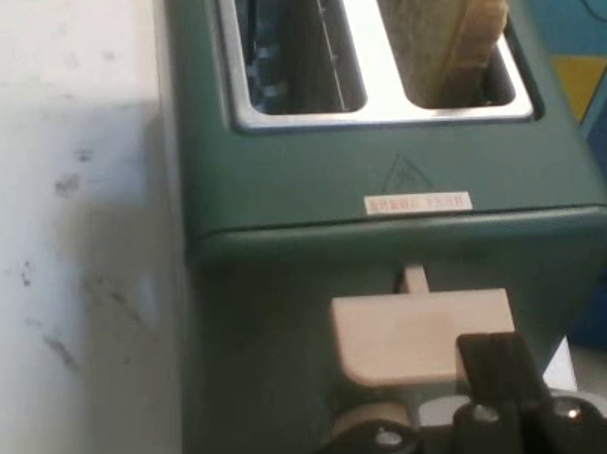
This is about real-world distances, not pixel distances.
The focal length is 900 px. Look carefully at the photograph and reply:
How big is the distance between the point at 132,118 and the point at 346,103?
208 millimetres

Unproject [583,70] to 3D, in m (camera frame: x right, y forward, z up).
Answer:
(0.356, 1.144, 0.199)

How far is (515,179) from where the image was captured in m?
0.260

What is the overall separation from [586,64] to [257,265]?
98.9 cm

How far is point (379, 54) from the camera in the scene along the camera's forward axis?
11.33 inches

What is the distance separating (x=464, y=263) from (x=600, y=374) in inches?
34.60

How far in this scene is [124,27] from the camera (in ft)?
1.706

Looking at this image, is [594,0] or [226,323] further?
[594,0]

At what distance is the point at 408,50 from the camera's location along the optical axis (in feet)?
1.080

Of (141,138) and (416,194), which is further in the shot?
(141,138)

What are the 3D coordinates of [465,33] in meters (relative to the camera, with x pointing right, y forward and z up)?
(0.052, 0.290, 0.062)

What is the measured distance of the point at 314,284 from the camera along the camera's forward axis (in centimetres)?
25.3

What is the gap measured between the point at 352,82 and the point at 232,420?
0.123 m

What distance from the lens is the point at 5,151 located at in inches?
17.90

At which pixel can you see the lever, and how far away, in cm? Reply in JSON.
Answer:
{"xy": [414, 333], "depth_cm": 24.5}

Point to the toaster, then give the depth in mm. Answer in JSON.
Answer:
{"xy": [392, 223], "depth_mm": 248}

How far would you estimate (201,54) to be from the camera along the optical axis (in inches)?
10.93

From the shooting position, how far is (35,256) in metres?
0.419

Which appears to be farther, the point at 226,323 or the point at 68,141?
the point at 68,141
